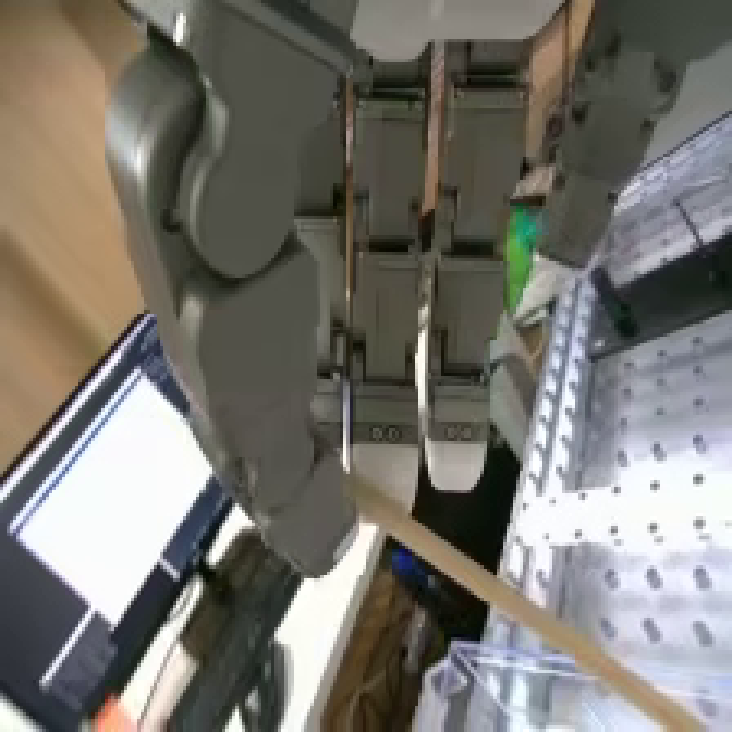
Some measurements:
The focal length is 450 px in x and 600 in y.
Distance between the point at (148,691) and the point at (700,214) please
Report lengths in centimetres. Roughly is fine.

roughly 107 centimeters

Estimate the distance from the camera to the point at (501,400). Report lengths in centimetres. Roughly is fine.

roughly 119 centimeters

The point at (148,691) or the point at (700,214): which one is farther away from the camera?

the point at (148,691)

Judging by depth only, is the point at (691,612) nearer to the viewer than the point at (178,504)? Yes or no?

yes

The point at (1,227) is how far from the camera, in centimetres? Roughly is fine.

roughly 207 centimeters

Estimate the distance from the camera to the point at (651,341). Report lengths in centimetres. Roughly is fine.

roughly 37 centimeters

